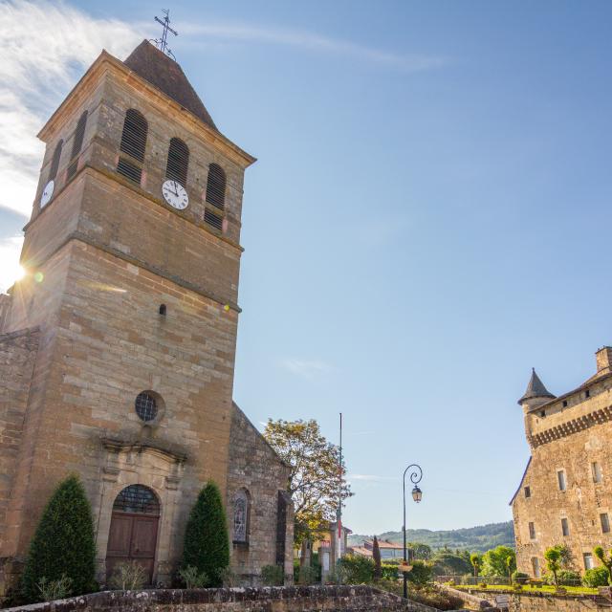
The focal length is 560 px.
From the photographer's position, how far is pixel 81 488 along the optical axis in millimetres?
13430

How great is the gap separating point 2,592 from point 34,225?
12039 mm

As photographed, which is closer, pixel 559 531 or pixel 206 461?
pixel 206 461

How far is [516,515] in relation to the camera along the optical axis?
146 ft

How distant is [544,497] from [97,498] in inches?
1431

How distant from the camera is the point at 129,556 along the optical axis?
1464cm

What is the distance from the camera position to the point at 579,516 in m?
36.6

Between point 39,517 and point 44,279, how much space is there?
697 cm

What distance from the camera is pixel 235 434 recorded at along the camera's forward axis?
19.4 metres

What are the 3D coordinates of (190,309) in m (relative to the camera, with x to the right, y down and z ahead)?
(-3.79, 0.11, 18.39)

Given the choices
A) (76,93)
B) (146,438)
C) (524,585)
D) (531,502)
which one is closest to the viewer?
(146,438)

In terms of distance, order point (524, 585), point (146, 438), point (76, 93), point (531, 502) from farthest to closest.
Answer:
point (531, 502), point (524, 585), point (76, 93), point (146, 438)

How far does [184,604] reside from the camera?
10.2m

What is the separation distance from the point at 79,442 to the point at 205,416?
4320mm

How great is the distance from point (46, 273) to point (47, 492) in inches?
262

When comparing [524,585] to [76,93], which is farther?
[524,585]

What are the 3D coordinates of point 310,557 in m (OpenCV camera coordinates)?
(0.24, 13.87, 30.75)

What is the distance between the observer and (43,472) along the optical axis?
43.6 feet

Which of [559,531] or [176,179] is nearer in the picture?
[176,179]

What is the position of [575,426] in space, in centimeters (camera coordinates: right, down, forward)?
(1816, 816, 3769)

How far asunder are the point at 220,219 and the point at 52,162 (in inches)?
253

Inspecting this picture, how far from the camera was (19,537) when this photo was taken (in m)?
12.6

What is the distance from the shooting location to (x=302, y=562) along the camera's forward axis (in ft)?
84.6
